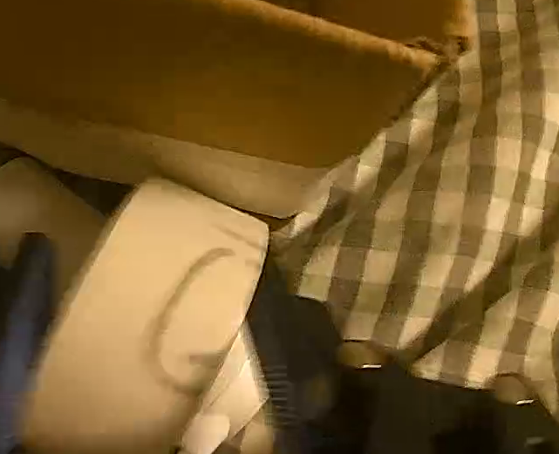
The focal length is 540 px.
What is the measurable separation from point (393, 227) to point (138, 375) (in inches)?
4.08

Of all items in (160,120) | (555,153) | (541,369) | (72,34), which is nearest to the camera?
(72,34)

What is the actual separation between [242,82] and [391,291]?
3.98 inches

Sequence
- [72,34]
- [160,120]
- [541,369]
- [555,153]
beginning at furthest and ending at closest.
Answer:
1. [555,153]
2. [541,369]
3. [160,120]
4. [72,34]

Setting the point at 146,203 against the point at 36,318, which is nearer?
the point at 36,318

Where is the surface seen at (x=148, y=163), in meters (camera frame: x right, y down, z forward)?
(-0.030, -0.015, 0.121)

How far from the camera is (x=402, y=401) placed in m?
0.08

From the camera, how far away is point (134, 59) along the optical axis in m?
0.08

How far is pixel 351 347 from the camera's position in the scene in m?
0.09

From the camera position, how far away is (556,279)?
0.15 m

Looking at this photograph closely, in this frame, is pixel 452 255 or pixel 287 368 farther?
pixel 452 255

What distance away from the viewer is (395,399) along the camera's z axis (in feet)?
0.25

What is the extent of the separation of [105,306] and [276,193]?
5.1cm

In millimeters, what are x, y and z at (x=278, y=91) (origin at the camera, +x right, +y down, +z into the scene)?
(0, -22, 86)

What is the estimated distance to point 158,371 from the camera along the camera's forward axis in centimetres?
9.4

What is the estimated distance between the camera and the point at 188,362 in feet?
0.32

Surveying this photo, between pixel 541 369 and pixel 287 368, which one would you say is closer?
pixel 287 368

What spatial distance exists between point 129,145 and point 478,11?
0.17 metres

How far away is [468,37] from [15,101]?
0.303 ft

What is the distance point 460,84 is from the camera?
0.20 m

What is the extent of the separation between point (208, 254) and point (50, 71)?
0.155 feet

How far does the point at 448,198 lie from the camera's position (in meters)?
0.17

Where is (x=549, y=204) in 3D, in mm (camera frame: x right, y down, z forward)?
(96, -3, 173)
